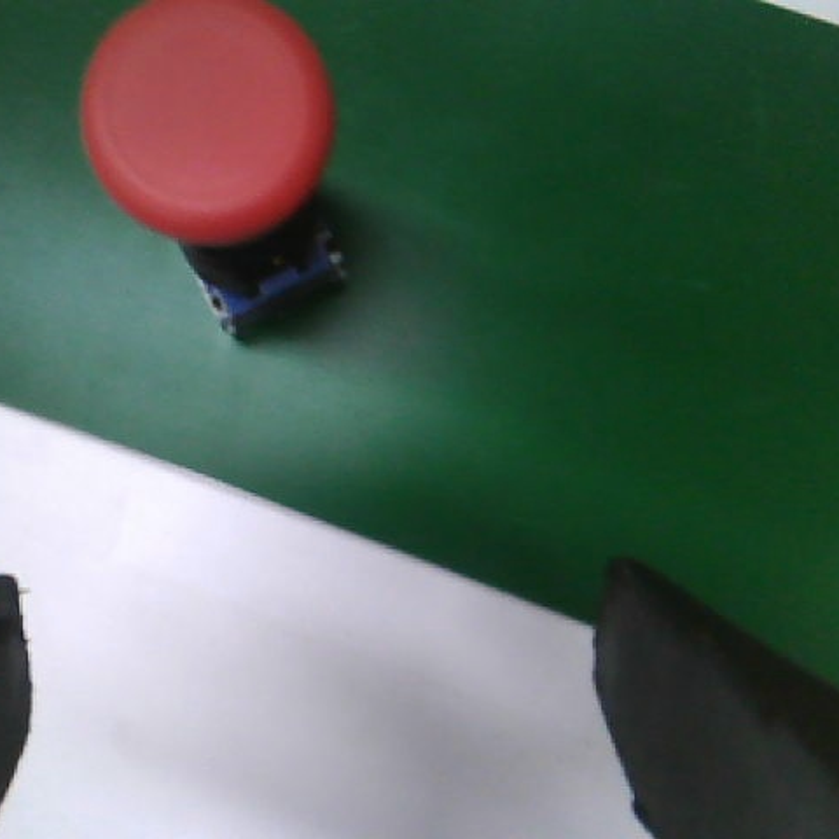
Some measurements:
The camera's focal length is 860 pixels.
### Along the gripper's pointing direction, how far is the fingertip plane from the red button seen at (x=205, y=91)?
1.5 in

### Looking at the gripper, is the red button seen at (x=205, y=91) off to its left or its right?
Left

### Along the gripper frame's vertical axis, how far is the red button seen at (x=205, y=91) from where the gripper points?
2.7 in up

